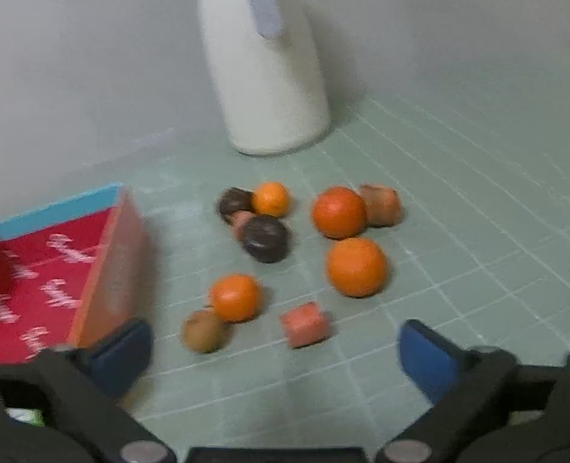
Point to a pink-red chunk.
Answer: x=305, y=324
What's the camera's distance to pixel x=506, y=227? (in inches) No need to be exact.
Answer: The depth of pixel x=506, y=227 is 12 inches.
whats closer to the camera the brown round fruit at x=204, y=331 or pixel x=404, y=164
Answer: Of the two, the brown round fruit at x=204, y=331 and pixel x=404, y=164, the one nearest the camera is the brown round fruit at x=204, y=331.
